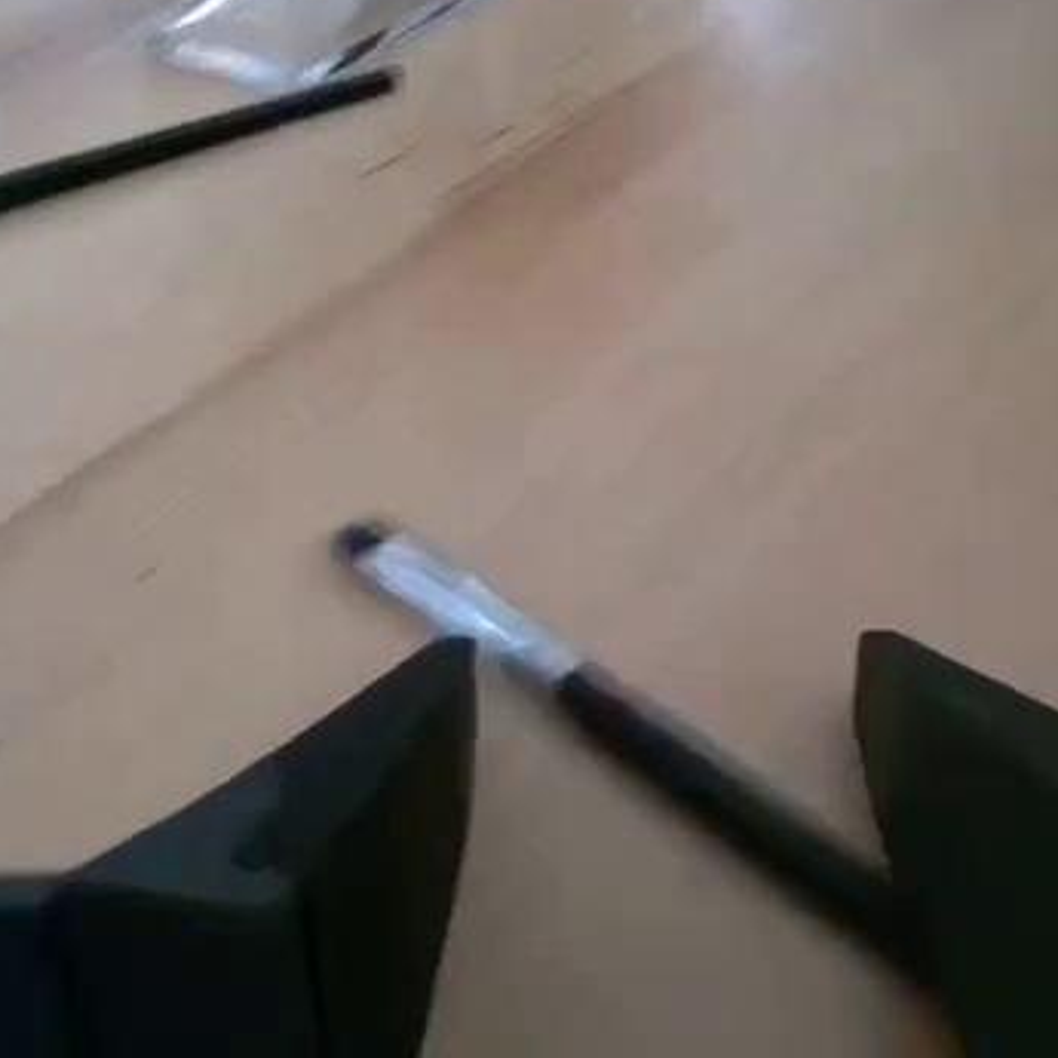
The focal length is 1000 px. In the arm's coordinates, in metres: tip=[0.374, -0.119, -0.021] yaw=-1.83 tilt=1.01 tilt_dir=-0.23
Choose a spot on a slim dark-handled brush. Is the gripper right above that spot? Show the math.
Slim dark-handled brush: pixel (605, 706)
Going straight down, the gripper lands at: (673, 691)
Offset right in the picture ≈ -0.008 m
Offset up in the picture ≈ -0.002 m
Picture right, in the arm's axes = (cos(yaw), sin(yaw)) = (cos(-1.83), sin(-1.83)) = (-0.256, -0.967)
Picture up, in the arm's axes = (-sin(yaw), cos(yaw)) = (0.967, -0.256)
Move = offset right × picture right + offset up × picture up = -0.008 × (-0.256, -0.967) + (-0.002) × (0.967, -0.256) = (0.000, 0.008) m
Goal = tip + move = (0.374, -0.119) + (0.000, 0.008) = (0.374, -0.111) m
Length of the move = √(0.000² + 0.008²) = 0.008 m
Lined up (within 0.02 m)? 0.008 < 0.02, so yes
